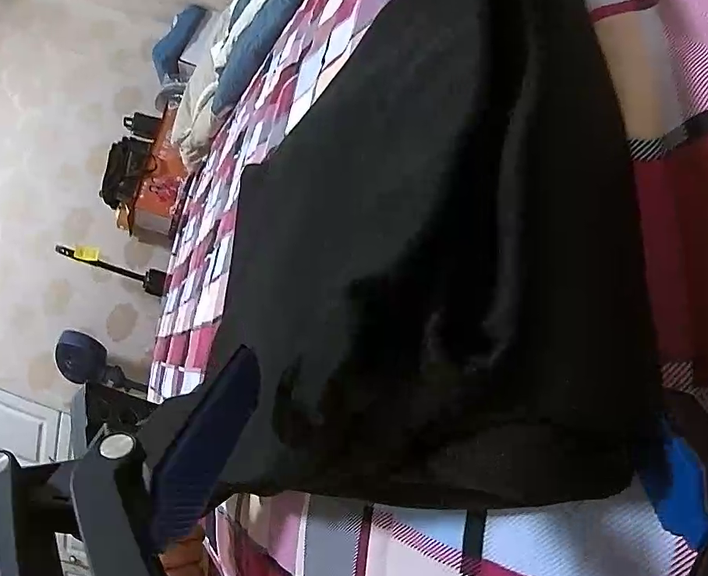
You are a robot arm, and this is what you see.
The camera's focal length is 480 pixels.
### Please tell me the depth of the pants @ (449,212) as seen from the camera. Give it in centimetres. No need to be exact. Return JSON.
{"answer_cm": 11}

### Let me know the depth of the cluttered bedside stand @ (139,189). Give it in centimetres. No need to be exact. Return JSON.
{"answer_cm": 199}

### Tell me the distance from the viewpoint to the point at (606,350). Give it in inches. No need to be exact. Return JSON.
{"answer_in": 4}

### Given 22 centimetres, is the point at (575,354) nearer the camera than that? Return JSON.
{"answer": true}

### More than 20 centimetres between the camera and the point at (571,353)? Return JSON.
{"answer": false}

